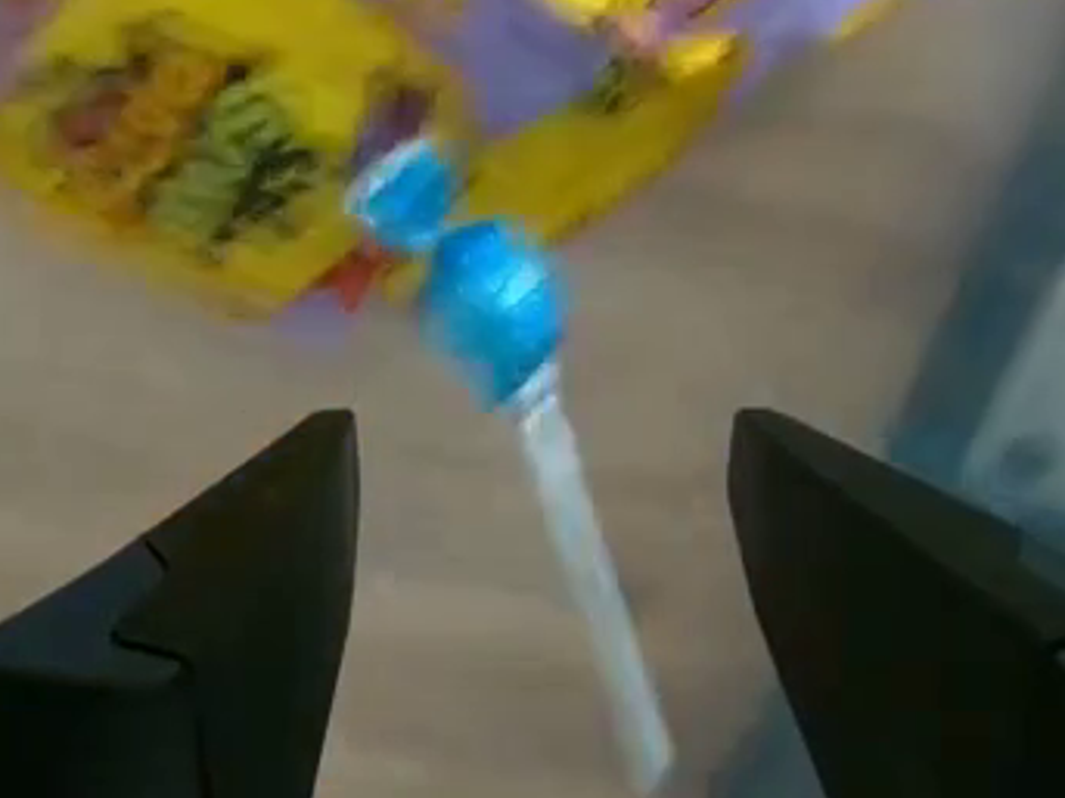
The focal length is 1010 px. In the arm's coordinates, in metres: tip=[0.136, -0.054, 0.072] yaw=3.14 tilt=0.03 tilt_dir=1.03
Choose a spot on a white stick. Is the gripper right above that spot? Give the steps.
White stick: pixel (625, 650)
Going straight down, the gripper lands at: (531, 204)
Offset right in the picture ≈ 0.024 m
Offset up in the picture ≈ -0.107 m
Picture right, in the arm's axes = (cos(yaw), sin(yaw)) = (cos(3.14), sin(3.14)) = (-1.000, 0.002)
Picture up, in the arm's axes = (-sin(yaw), cos(yaw)) = (-0.002, -1.000)
Move = offset right * picture right + offset up * picture up = 0.024 * (-1.000, 0.002) + (-0.107) * (-0.002, -1.000) = (-0.024, 0.107) m
New position = tip + move = (0.136, -0.054) + (-0.024, 0.107) = (0.112, 0.053) m
Length of the move = sqrt((-0.024)^2 + 0.107^2) = 0.110 m
Lined up (within 0.02 m)? 0.110 >= 0.02, so no
